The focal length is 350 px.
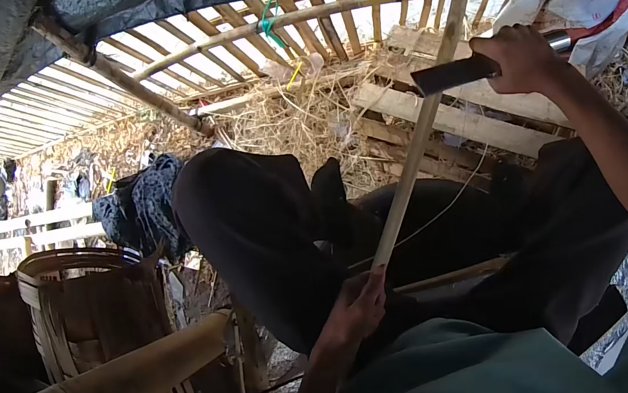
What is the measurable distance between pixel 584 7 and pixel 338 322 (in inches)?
41.14

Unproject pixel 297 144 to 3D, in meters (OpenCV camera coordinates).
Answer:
(-0.061, -0.189, 1.272)

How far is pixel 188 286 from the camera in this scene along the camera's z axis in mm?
1389

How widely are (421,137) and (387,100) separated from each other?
1.858 feet

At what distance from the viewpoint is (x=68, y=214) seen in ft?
5.579

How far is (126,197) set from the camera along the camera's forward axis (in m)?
1.281

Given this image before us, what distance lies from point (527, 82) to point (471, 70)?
0.236 feet

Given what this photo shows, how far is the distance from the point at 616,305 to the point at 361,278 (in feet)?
1.835

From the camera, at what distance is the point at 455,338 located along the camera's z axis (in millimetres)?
427

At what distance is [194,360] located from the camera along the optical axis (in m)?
0.556

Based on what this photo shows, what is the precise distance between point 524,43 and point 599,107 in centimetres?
11.9

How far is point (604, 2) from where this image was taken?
60.7 cm

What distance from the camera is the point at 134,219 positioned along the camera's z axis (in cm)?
132.9

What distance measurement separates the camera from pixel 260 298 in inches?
16.25

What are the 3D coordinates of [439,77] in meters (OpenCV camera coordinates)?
(0.141, -0.134, 0.365)

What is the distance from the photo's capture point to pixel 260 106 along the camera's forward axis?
1.306 metres

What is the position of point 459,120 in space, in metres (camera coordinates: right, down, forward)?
(0.370, -0.191, 0.830)

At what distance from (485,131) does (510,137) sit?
2.69 inches
